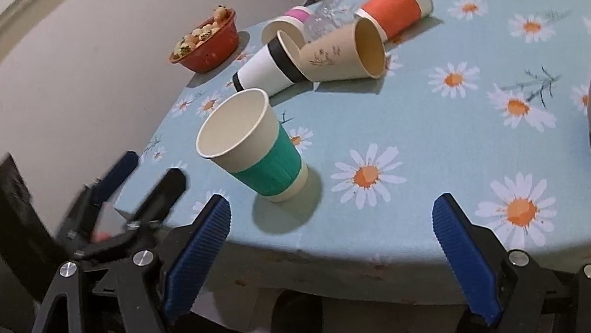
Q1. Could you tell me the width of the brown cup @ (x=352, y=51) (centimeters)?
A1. 5.8 cm

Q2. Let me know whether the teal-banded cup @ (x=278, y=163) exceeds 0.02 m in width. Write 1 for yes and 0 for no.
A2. 1

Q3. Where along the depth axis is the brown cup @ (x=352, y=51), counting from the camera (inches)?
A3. 11.7 in

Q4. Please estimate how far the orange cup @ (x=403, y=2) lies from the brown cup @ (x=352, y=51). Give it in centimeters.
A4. 11.1 cm

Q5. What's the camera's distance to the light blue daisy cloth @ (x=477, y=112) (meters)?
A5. 0.241 m

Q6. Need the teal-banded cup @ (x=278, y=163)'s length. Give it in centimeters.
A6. 10.4 cm

